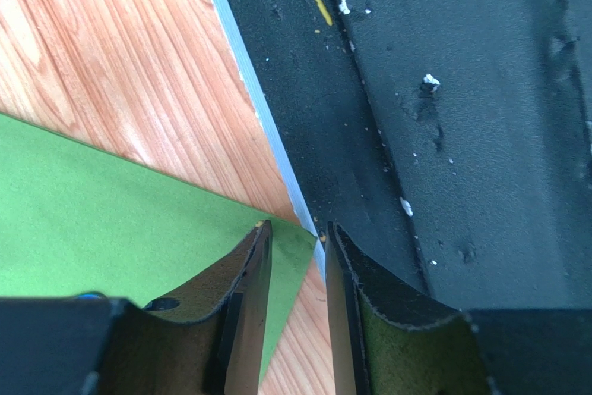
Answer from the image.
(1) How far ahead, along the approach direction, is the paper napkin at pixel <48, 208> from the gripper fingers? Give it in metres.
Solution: 0.017 metres.
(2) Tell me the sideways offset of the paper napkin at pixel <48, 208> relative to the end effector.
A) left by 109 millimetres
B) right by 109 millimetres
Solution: A)
